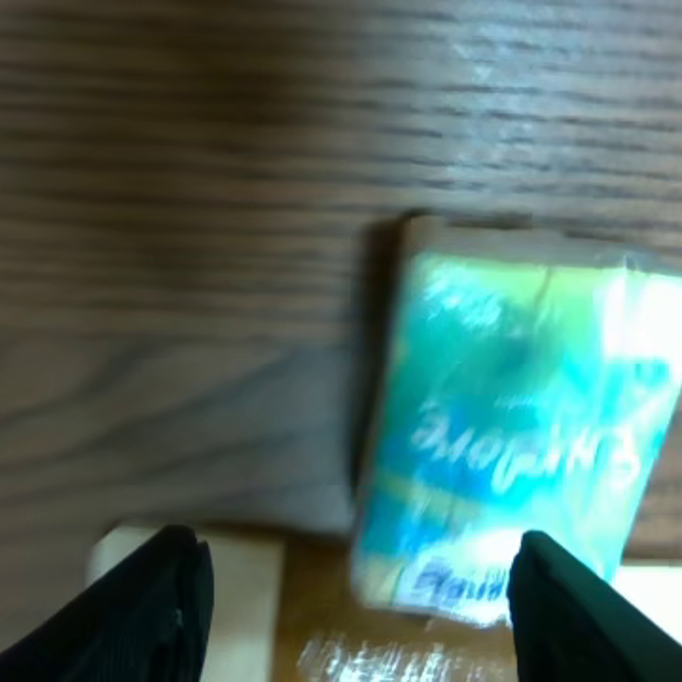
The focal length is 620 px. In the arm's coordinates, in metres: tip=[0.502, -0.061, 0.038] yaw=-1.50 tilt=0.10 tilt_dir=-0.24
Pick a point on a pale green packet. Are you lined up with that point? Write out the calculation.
Pale green packet: pixel (546, 321)
Spot straight below the gripper: (342, 426)
Offset right in the picture ≈ 0.034 m
Offset up in the picture ≈ 0.032 m
Picture right, in the arm's axes = (cos(yaw), sin(yaw)) = (cos(-1.50), sin(-1.50)) = (0.071, -0.997)
Picture up, in the arm's axes = (-sin(yaw), cos(yaw)) = (0.997, 0.071)
Move = offset right * picture right + offset up * picture up = 0.034 * (0.071, -0.997) + 0.032 * (0.997, 0.071) = (0.034, -0.032) m
Target = tip + move = (0.502, -0.061) + (0.034, -0.032) = (0.536, -0.093) m
Length of the move = sqrt(0.034^2 + (-0.032)^2) = 0.047 m
Lined up (within 0.02 m)? 0.047 >= 0.02, so no
